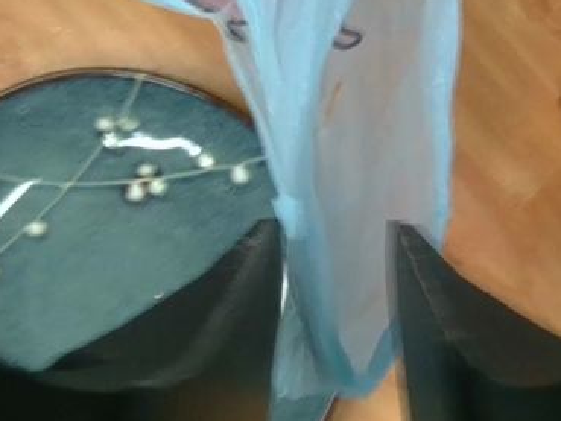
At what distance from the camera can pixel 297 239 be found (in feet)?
0.46

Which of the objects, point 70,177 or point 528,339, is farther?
point 70,177

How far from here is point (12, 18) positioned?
1.014 feet

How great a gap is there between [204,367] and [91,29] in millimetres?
261

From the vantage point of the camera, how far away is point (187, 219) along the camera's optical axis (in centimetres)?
30.3

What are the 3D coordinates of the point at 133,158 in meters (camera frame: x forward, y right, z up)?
(0.300, -0.065, 0.024)

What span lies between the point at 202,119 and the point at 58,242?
3.51 inches

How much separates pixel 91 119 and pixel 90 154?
0.054ft

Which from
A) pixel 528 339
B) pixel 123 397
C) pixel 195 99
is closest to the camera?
pixel 123 397

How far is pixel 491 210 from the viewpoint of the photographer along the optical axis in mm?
300

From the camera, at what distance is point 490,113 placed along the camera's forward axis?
0.29 metres

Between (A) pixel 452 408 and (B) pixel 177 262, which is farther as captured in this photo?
(B) pixel 177 262

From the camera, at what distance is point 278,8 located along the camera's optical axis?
0.478ft

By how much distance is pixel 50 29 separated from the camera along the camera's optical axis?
308mm

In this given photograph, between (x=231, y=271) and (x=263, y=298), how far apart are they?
0.043 feet

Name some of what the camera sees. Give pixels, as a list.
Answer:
- bag (356, 101)

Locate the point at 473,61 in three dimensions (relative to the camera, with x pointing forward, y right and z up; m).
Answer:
(0.293, 0.090, 0.069)

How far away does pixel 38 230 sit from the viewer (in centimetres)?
30.9
